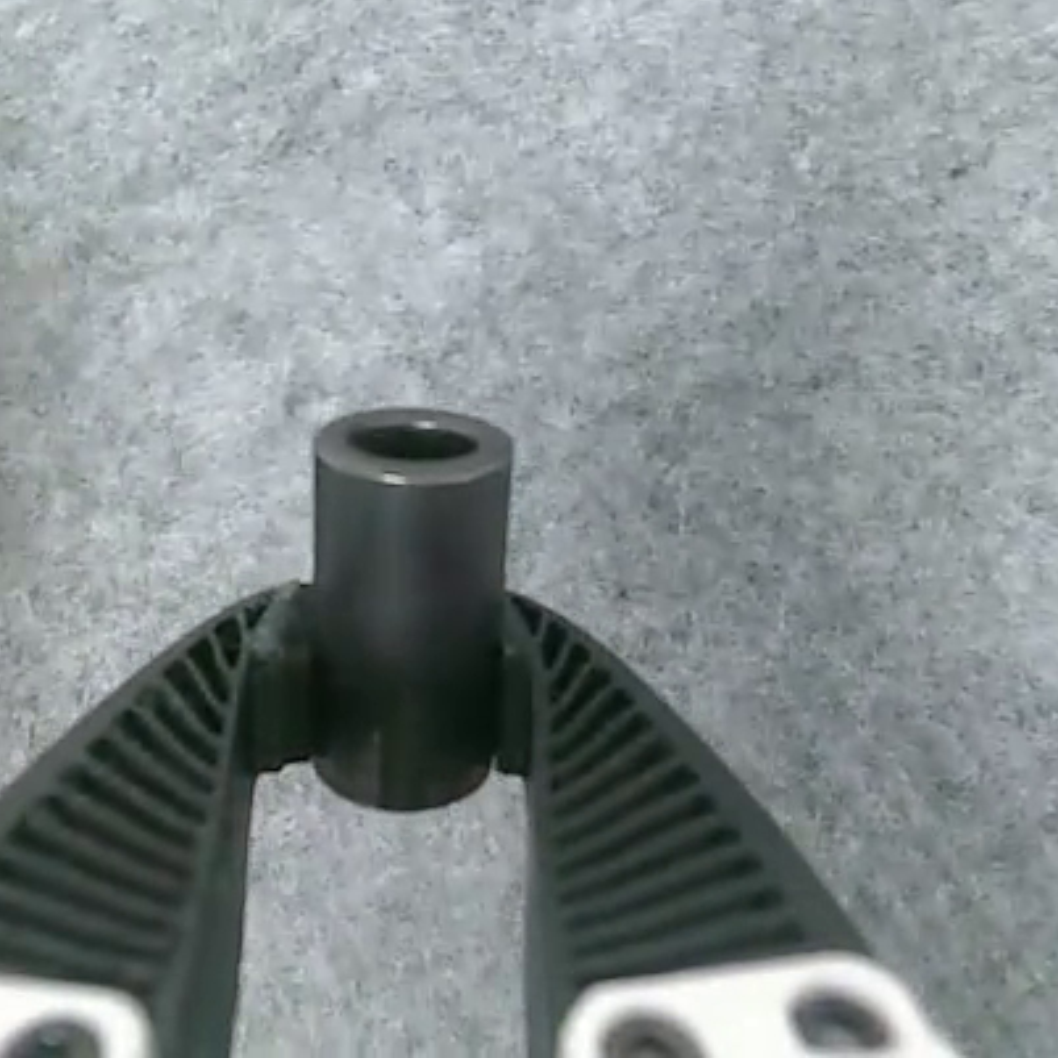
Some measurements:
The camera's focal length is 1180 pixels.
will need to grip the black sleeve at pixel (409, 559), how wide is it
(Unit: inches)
Looks like 0.7 inches.
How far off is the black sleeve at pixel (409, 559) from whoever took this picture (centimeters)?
It's about 11.1 centimeters away.
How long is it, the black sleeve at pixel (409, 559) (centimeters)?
Probably 4.1 centimeters.
